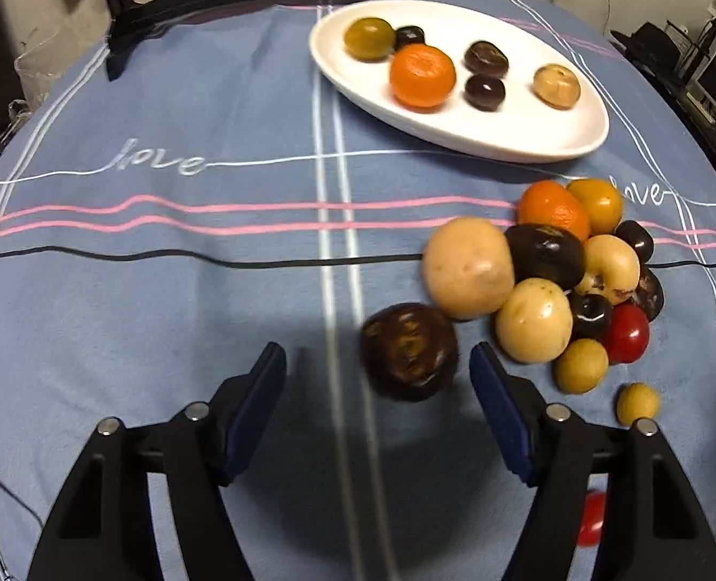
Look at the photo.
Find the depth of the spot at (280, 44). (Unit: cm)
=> 23.5 centimeters
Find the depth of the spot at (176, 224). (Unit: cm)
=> 15.5 centimeters
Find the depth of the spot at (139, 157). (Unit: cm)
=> 17.1 centimeters
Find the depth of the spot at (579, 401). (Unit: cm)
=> 13.7 centimeters
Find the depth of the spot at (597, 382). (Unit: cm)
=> 12.2 centimeters
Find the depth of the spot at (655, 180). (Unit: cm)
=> 19.8 centimeters
